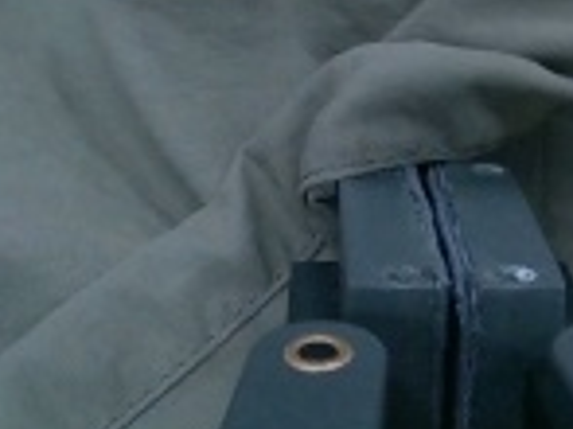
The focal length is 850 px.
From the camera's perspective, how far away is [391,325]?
7.9 cm

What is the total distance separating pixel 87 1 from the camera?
0.16 meters

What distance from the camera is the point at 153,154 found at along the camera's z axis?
0.445 ft

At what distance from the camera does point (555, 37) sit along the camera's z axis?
0.09 m

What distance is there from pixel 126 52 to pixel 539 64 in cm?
7.5

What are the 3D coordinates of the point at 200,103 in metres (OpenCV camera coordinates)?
(-0.013, -0.018, 0.135)

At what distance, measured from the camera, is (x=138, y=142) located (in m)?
0.14

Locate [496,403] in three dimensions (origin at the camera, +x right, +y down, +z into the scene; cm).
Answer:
(2.0, 1.8, 8.0)

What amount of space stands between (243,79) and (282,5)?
0.57 inches

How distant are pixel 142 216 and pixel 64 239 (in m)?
0.01

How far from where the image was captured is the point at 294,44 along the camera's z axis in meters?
0.14

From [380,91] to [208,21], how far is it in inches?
2.17

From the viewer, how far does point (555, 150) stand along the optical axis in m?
0.10

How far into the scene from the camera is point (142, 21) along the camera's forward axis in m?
0.15

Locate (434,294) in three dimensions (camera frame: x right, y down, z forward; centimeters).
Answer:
(1.4, 0.7, 7.8)

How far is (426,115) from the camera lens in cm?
9.6
